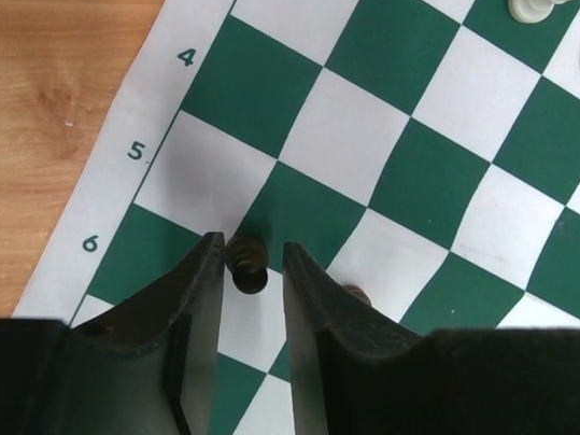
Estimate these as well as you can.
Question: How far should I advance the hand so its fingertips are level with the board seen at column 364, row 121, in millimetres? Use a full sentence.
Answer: In the pointing direction, the distance still to close between the jaws and the board seen at column 364, row 121 is 44 millimetres.

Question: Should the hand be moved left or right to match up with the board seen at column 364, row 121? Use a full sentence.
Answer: Relative to the gripper, the board seen at column 364, row 121 is on the right.

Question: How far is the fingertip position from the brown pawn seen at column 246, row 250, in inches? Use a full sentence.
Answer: The gap from the gripper tips to the brown pawn seen at column 246, row 250 is around 0.4 inches.

